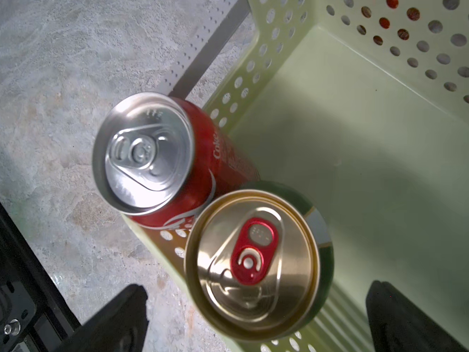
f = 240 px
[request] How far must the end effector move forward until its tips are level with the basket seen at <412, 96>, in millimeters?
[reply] 143
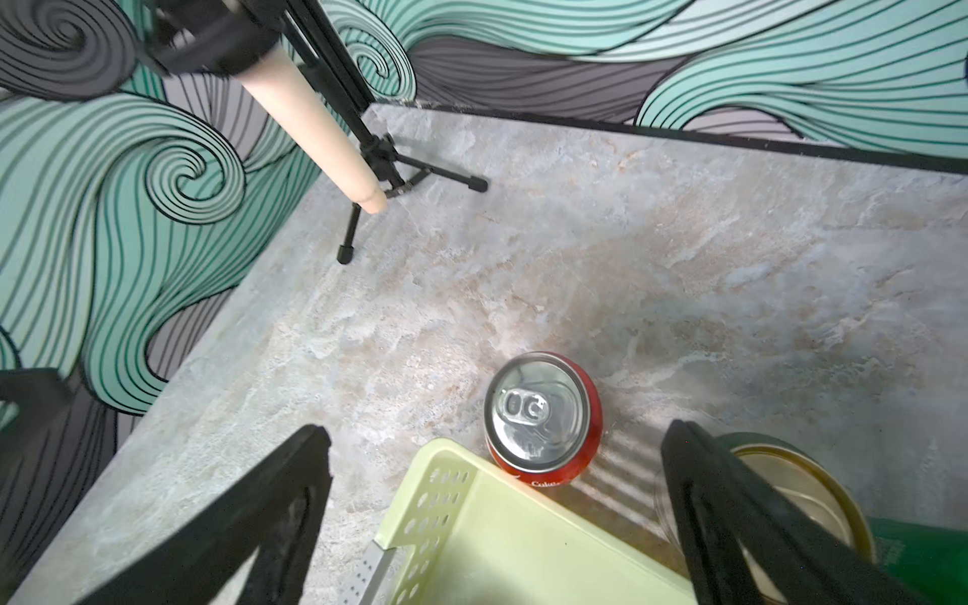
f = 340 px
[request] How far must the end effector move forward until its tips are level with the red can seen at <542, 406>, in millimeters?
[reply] 71
